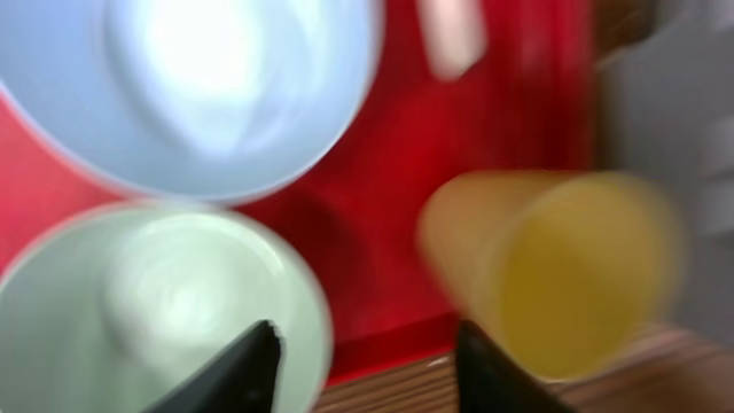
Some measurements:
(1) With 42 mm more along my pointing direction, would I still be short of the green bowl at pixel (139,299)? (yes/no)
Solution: Yes
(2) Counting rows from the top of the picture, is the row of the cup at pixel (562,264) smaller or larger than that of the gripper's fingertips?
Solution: Smaller
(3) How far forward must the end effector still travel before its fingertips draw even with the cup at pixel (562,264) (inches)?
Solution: 2.2 in
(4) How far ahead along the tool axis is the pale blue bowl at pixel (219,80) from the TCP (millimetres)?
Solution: 99 mm
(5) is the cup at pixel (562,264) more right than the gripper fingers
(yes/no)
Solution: Yes
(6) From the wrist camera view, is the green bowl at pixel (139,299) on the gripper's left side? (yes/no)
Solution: Yes
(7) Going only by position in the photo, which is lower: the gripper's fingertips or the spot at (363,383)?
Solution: The spot at (363,383)
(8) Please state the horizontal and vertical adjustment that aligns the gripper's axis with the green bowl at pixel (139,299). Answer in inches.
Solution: 4.2 in to the left; 1.7 in down
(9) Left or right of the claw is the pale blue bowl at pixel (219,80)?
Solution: Left
